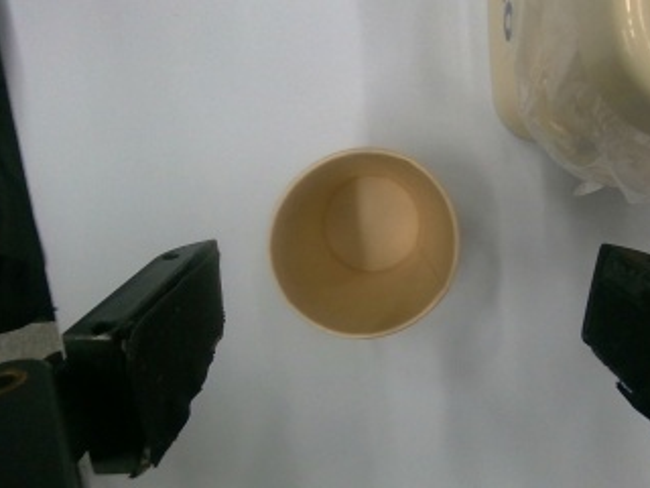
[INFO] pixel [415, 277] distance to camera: 20.9 centimetres.
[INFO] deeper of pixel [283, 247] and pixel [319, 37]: Pixel [319, 37].
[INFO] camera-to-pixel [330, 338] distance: 26.1 centimetres.
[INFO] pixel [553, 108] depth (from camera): 13.0 centimetres.
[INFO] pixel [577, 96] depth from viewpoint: 11.5 centimetres.
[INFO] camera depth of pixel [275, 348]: 26.8 centimetres.
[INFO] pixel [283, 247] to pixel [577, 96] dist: 11.8 centimetres.
